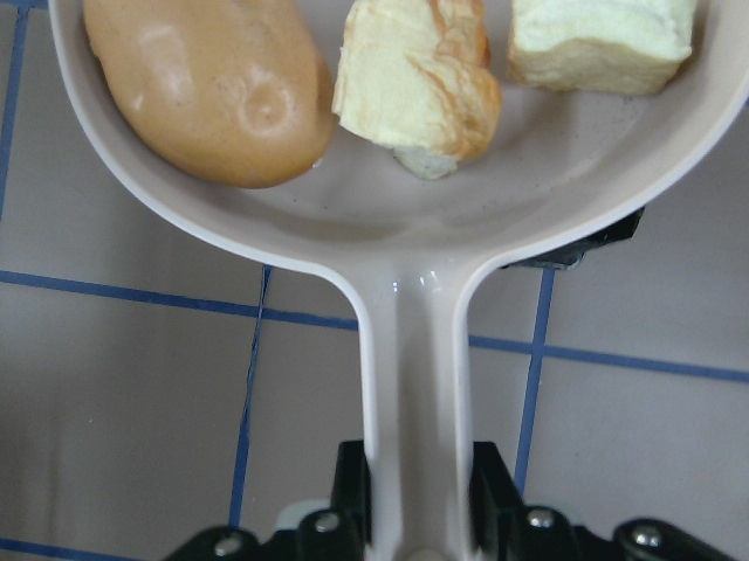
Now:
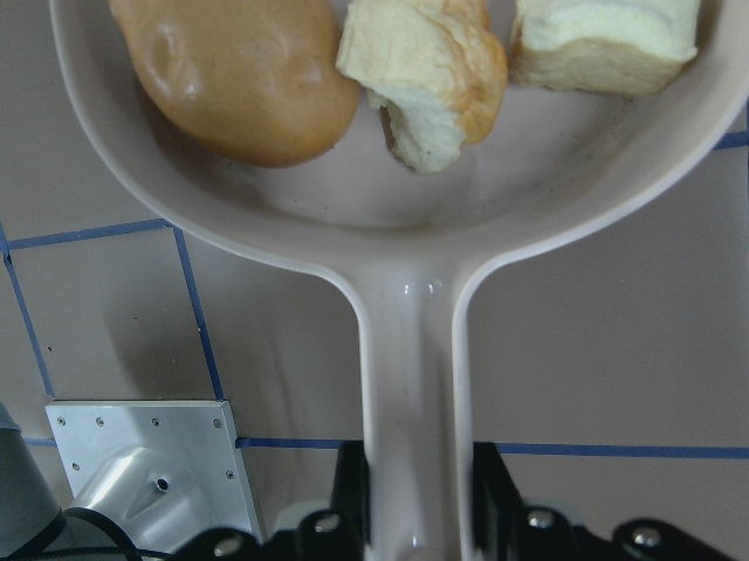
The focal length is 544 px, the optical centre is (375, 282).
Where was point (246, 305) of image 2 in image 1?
[66, 372]
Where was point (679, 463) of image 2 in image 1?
out of view
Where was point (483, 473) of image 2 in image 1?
on the gripper
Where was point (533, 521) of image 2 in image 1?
on the gripper
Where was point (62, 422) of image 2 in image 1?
out of view
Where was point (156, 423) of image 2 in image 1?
out of view
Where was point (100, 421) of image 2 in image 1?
out of view
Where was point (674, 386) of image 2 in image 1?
hidden
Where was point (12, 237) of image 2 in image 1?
out of view
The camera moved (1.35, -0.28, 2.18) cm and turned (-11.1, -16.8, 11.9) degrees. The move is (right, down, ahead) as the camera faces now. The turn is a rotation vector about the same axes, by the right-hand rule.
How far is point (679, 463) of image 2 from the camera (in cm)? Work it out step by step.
In image 1: out of view, so can't triangulate
Depth: about 41.8 cm
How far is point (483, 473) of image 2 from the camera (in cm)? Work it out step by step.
In image 1: it moves with the camera, so can't triangulate
Depth: about 13.7 cm
